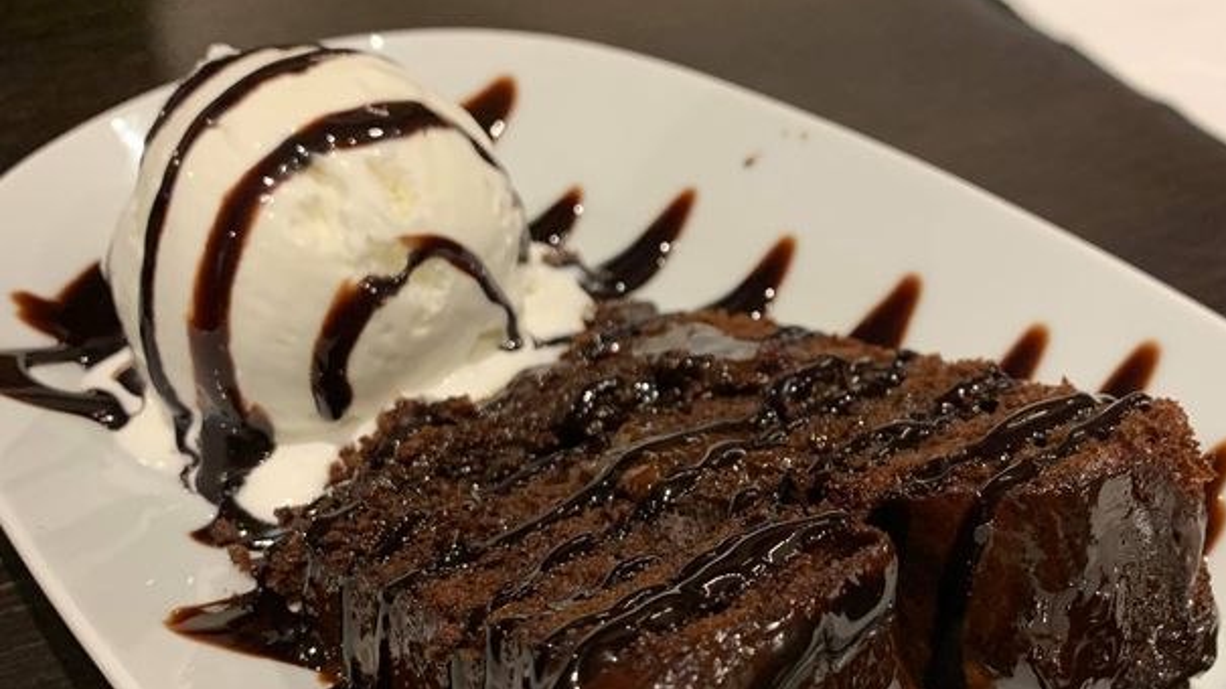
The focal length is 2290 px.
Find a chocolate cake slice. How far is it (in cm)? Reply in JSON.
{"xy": [742, 608], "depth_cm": 25.0}
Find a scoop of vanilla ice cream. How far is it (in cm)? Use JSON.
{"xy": [313, 244], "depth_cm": 31.2}
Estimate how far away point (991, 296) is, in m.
0.322
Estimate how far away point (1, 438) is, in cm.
29.7
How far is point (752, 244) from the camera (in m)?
0.341
